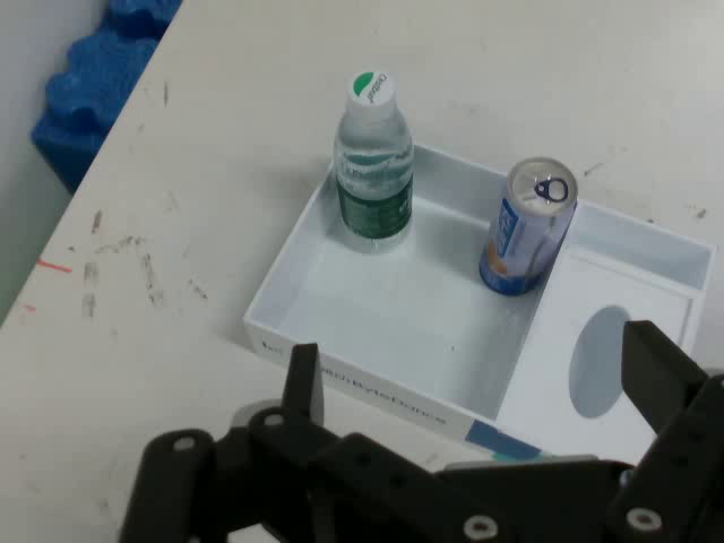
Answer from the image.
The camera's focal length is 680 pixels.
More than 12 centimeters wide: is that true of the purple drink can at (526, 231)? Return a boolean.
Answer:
false
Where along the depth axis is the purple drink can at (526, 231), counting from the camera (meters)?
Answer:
I'd estimate 0.480 meters.
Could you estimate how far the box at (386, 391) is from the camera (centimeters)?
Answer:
It's about 50.0 centimeters away.
